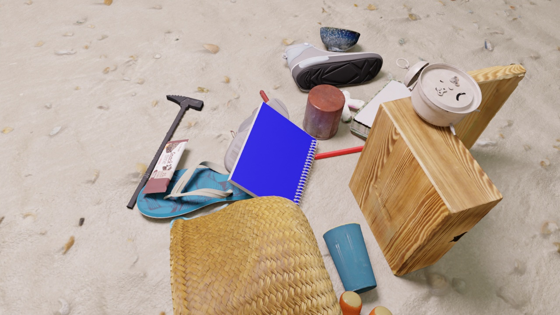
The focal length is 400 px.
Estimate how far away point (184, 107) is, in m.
0.922
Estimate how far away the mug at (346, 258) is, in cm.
77.3
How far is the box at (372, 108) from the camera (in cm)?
100.6
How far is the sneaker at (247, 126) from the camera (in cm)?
91.3
